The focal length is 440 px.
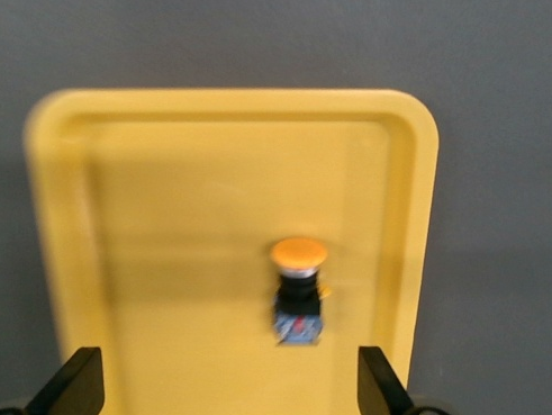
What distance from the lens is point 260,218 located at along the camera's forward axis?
324 mm

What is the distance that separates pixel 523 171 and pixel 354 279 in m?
0.145

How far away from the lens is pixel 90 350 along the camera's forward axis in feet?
0.461

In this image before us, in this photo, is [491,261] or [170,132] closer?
[170,132]

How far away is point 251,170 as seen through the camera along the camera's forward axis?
312mm

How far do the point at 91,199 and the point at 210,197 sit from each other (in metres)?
0.088

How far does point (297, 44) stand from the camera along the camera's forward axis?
288 mm

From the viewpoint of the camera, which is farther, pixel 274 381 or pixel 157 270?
pixel 274 381

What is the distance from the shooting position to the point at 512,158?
0.319 meters

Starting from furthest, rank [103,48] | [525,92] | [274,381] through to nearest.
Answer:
[274,381], [525,92], [103,48]

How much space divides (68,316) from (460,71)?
328 mm

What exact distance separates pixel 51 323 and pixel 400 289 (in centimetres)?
28.0

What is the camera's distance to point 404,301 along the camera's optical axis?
0.319 metres

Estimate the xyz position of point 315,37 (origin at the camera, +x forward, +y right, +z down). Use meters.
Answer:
(0.287, 0.025, -0.112)

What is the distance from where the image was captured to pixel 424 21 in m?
0.287

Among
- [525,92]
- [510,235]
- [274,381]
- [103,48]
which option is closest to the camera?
[103,48]

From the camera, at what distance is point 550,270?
34.9 cm

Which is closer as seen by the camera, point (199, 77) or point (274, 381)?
point (199, 77)

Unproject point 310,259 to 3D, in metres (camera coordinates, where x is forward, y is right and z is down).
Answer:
(0.307, 0.024, 0.036)

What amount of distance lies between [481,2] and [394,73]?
0.068 meters

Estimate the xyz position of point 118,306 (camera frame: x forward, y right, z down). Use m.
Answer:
(0.343, -0.127, 0.080)

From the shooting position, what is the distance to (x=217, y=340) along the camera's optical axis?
357 mm

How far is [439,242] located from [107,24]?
283 mm
